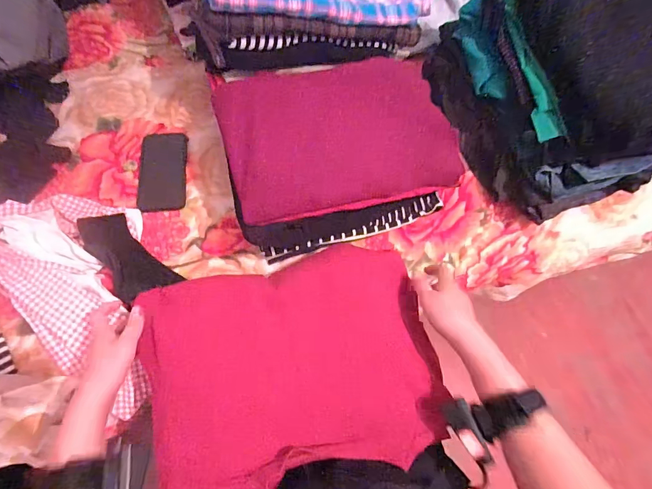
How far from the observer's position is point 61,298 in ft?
1.626

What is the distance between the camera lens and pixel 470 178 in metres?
0.678

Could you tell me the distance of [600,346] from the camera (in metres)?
1.378

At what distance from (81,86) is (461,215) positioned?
2.576 feet

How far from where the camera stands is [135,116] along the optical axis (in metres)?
0.702

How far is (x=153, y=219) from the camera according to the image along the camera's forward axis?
0.596 meters

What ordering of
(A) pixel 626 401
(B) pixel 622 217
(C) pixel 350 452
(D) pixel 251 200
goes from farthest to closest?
1. (A) pixel 626 401
2. (B) pixel 622 217
3. (D) pixel 251 200
4. (C) pixel 350 452

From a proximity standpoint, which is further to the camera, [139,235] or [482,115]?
[482,115]

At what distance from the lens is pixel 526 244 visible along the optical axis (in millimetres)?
693

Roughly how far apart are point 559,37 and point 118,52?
82.5 centimetres

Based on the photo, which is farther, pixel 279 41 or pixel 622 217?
pixel 622 217

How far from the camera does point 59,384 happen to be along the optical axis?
0.482 meters

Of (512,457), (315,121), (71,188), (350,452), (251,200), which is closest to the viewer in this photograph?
(512,457)

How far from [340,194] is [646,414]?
132.4 centimetres

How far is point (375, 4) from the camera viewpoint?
574mm

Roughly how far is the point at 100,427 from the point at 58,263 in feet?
0.882

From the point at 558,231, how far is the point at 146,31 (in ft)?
3.126

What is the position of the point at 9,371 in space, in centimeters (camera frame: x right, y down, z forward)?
(-44.0, 17.6, 48.1)

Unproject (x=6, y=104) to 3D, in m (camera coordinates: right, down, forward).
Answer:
(-0.540, -0.237, 0.583)

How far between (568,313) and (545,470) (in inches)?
55.25

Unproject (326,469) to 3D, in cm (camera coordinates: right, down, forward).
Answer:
(-0.1, 26.2, 43.6)

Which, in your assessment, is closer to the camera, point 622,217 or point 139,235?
point 139,235

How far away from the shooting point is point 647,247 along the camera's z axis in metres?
0.838
